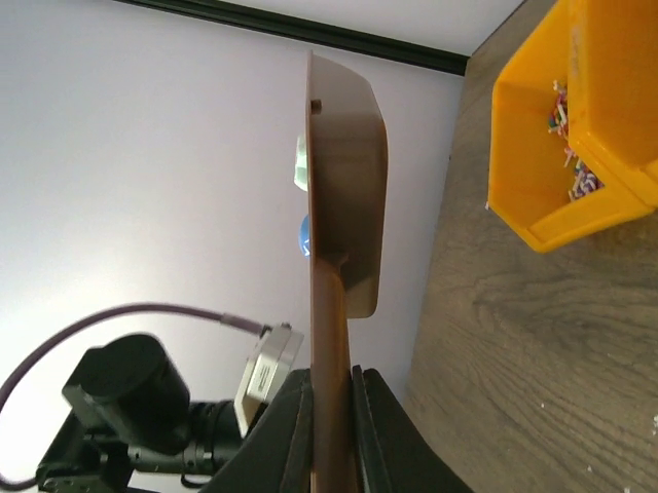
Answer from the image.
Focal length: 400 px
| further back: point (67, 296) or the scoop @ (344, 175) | point (67, 296) |
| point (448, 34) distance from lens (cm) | 71.6 |
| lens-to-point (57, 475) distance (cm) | 30.5 |
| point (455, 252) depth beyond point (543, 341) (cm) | 25.1 |
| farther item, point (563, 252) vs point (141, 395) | point (563, 252) |
